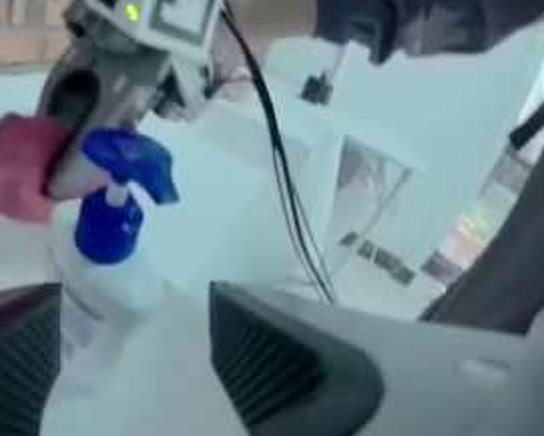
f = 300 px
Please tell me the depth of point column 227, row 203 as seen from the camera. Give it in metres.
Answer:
approximately 0.530 m
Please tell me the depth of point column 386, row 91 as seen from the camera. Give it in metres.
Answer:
approximately 1.646 m
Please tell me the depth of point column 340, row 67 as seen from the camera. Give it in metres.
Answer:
approximately 1.594 m
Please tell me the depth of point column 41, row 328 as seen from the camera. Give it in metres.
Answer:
approximately 0.069 m
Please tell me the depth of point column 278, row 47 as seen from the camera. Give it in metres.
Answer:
approximately 1.636 m
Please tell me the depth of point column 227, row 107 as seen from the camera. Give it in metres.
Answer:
approximately 0.773 m
